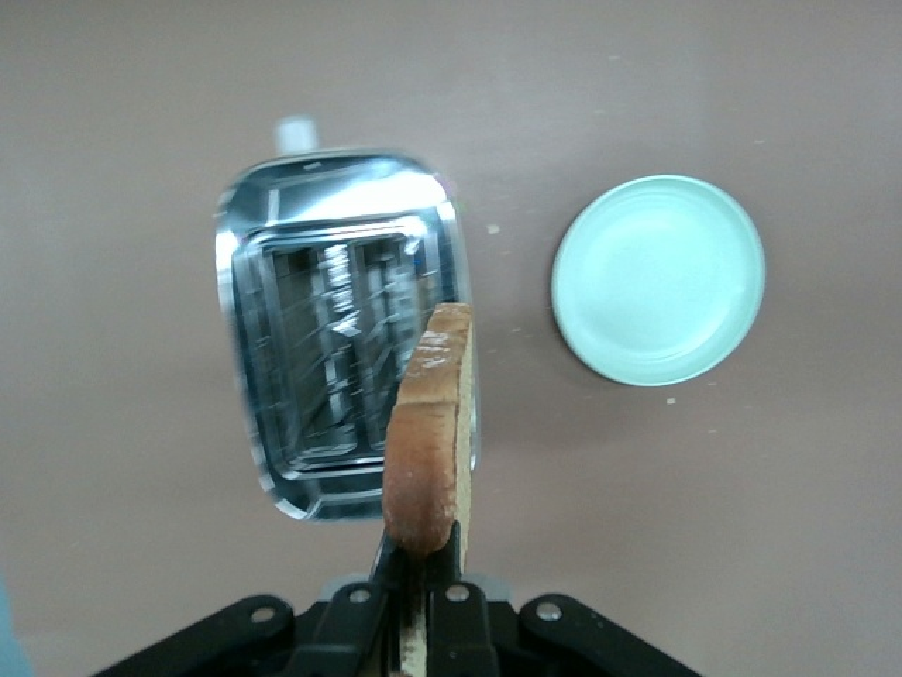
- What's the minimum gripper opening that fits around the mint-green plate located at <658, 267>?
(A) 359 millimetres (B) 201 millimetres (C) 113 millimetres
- (B) 201 millimetres
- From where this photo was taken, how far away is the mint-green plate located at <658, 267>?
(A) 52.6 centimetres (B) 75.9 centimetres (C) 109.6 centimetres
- (A) 52.6 centimetres
